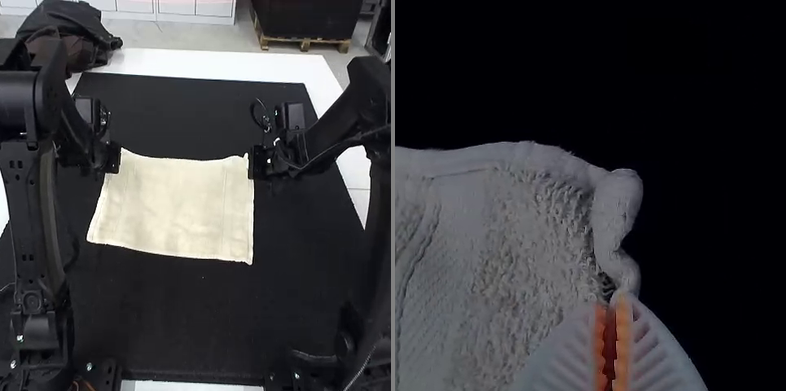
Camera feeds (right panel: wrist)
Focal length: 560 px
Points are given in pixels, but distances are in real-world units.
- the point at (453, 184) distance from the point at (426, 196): 10 millimeters
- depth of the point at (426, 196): 168 millimeters
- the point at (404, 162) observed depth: 172 millimeters
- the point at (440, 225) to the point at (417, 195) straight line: 14 millimeters
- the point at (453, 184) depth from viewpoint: 166 millimeters
